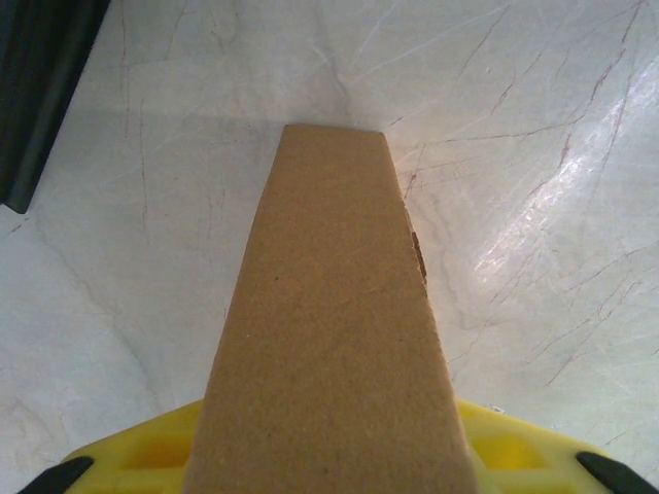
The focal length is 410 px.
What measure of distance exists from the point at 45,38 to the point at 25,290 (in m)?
0.163

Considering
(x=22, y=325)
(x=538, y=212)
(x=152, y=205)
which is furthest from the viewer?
(x=22, y=325)

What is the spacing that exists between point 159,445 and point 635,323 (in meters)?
0.206

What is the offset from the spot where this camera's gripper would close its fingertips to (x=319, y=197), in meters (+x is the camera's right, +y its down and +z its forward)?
(-0.003, -0.048, 0.012)

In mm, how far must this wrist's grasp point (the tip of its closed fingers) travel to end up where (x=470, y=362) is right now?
147

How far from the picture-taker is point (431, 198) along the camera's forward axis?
0.532 feet

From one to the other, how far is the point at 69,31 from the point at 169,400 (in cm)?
23.6

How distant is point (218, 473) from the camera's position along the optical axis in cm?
5.2

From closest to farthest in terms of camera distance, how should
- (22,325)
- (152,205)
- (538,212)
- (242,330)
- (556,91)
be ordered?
1. (242,330)
2. (556,91)
3. (538,212)
4. (152,205)
5. (22,325)

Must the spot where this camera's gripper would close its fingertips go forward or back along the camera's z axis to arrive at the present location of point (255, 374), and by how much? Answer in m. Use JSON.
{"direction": "back", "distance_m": 0.030}

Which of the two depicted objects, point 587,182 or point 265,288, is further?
point 587,182

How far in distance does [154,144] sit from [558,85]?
0.151 m

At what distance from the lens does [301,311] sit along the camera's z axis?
72mm

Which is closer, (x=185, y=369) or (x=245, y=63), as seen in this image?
(x=245, y=63)

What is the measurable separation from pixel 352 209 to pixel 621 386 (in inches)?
7.93

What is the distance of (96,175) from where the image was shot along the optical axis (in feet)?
0.589

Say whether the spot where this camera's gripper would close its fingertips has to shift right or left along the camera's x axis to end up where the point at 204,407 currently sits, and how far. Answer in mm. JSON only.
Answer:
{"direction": "left", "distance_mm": 19}

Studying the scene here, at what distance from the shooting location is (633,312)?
18.0 centimetres

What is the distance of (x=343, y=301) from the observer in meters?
0.075

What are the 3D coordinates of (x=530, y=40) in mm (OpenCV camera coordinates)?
(64, -65, 125)

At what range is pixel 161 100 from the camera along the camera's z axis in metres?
0.155

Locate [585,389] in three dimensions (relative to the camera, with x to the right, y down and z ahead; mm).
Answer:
(140, 76, 215)

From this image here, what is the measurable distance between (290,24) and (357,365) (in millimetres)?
116

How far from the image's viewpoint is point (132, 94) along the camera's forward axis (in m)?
0.155

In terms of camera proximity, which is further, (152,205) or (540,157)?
(152,205)

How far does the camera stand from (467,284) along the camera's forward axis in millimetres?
185

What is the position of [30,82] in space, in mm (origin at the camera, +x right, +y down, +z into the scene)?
(-106, -60, 145)
